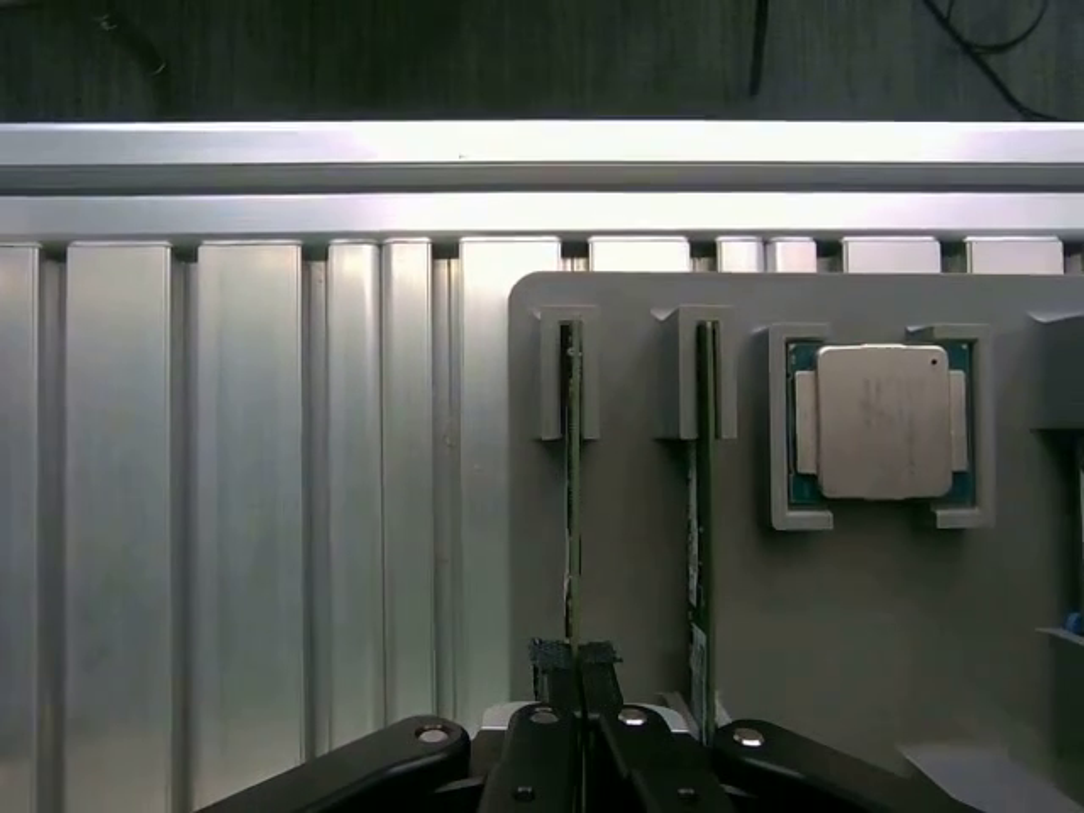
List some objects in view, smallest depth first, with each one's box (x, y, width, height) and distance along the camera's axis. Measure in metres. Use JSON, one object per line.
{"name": "green RAM stick", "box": [562, 322, 21, 335], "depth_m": 0.175}
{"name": "green RAM stick", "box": [688, 322, 32, 420], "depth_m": 0.176}
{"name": "gray plastic tray", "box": [510, 274, 574, 490], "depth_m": 0.196}

